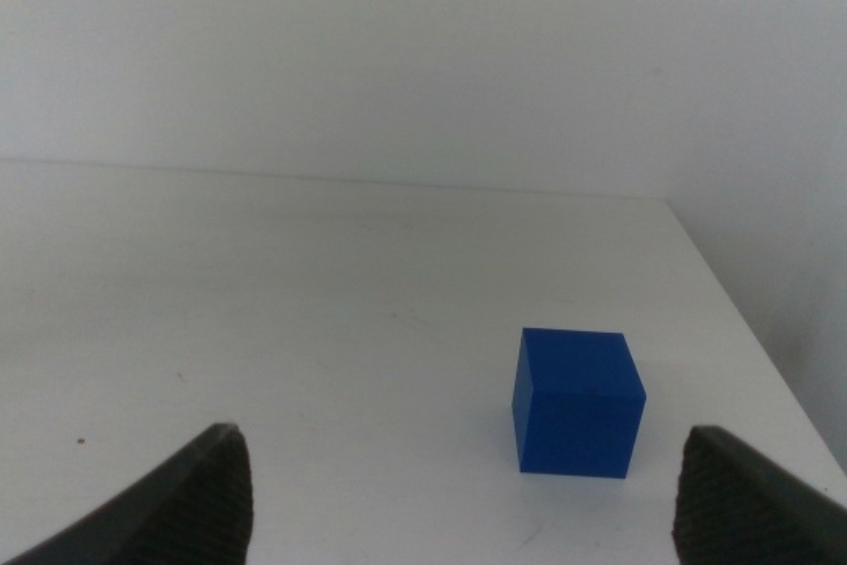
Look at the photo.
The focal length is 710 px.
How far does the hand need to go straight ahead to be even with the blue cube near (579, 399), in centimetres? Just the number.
17.9
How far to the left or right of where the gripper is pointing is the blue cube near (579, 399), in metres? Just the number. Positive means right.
+0.059
